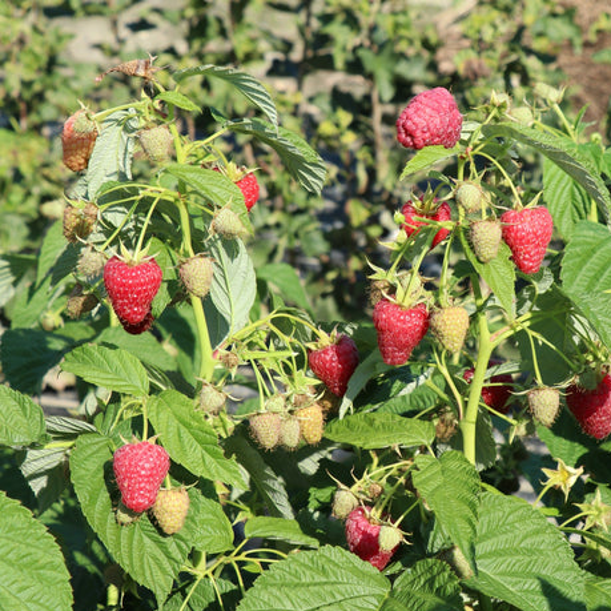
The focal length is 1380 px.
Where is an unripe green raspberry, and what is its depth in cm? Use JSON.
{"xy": [485, 238], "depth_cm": 49.4}
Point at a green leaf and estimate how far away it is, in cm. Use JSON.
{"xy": [119, 538], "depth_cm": 52.9}
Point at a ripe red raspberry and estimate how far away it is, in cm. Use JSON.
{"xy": [140, 473], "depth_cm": 50.4}
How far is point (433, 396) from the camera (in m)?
0.594
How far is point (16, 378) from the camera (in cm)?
69.3
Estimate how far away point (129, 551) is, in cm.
52.6
